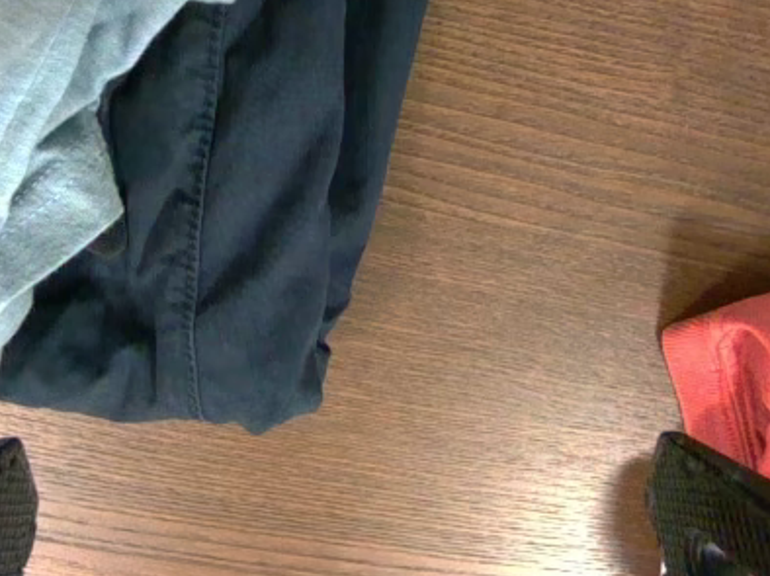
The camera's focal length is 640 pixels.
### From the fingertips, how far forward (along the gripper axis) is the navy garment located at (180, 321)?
3.3 in

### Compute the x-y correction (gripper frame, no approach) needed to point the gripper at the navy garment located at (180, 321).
left by 1.8 in and down by 1.1 in

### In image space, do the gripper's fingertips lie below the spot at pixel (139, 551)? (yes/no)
no

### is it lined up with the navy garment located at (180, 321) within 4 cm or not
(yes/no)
no

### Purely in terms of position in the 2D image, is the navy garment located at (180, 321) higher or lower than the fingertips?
higher

